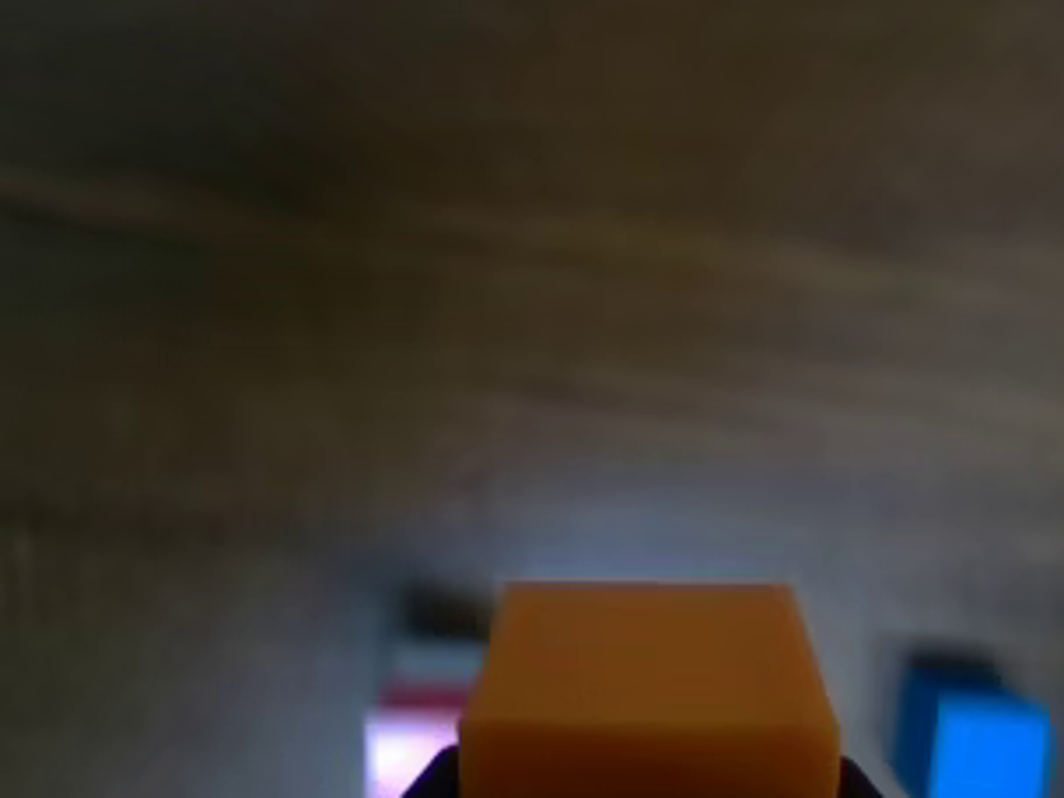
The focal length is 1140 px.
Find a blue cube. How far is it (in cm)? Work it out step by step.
Pixel: (974, 750)
Edge pixels: (898, 736), (1047, 756)
Size in the image = sqrt((1047 - 898)**2 + (756 - 736)**2) = 150 px
Physical size ~ 3.3 cm
Distance = focal length * physical size / size in the image = 1140 * 3.3 / 150 = 25.1 cm
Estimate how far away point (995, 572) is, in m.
0.28
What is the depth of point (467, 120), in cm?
26.0
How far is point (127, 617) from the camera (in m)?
0.26
